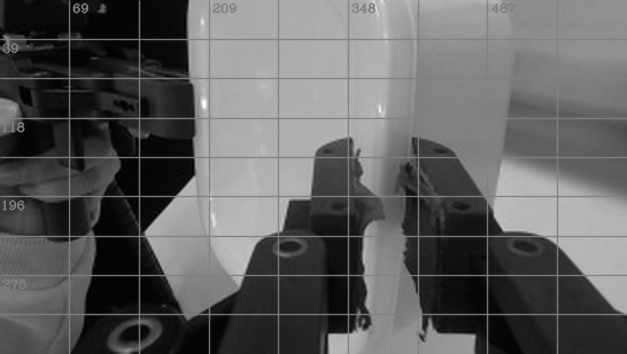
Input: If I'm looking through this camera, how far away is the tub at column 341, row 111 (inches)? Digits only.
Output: 4.4
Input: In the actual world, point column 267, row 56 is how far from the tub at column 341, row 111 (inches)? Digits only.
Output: 1.8
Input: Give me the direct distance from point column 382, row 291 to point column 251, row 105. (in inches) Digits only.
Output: 3.5
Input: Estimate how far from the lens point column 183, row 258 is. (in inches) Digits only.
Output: 18.3
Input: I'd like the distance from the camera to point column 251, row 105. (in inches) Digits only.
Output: 6.4
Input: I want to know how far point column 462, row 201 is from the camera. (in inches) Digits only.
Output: 2.8
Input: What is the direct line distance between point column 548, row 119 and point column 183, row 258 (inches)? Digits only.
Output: 14.2
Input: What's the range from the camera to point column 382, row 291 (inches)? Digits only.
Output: 4.0
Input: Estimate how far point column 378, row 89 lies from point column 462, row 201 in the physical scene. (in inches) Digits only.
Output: 1.2
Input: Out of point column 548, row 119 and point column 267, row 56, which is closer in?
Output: point column 267, row 56
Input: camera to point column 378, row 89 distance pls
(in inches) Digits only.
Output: 3.6
